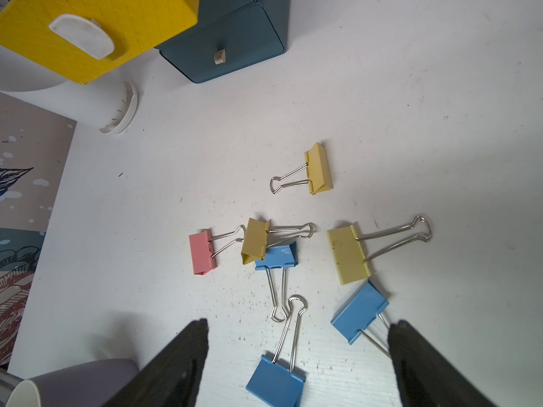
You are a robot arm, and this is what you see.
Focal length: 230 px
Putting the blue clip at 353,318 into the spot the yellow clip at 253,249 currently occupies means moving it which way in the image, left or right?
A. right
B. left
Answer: B. left
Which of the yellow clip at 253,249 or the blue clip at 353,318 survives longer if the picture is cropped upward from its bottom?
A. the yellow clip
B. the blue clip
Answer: A. the yellow clip
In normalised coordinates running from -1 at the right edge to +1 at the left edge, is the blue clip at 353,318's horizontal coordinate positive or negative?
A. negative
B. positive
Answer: A. negative
